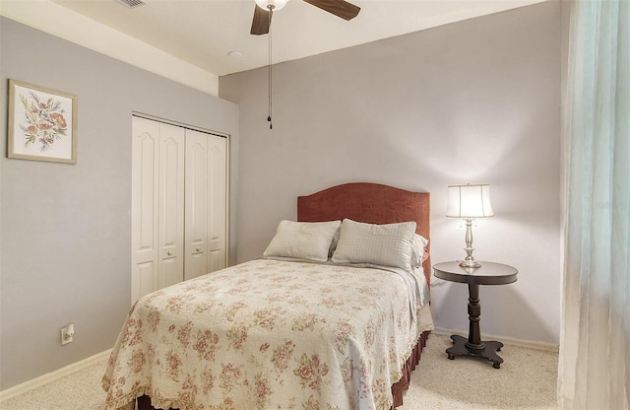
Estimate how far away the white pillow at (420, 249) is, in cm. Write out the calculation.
Endpoints: (421, 235), (414, 268)
Real span ≈ 26.7 cm
Apparent span = sqrt((421 - 414)^2 + (268 - 235)^2) = 34 px
Focal length ≈ 350 px
Distance = focal length * real span / apparent span = 350 * 26.7 / 34 = 274.9 cm
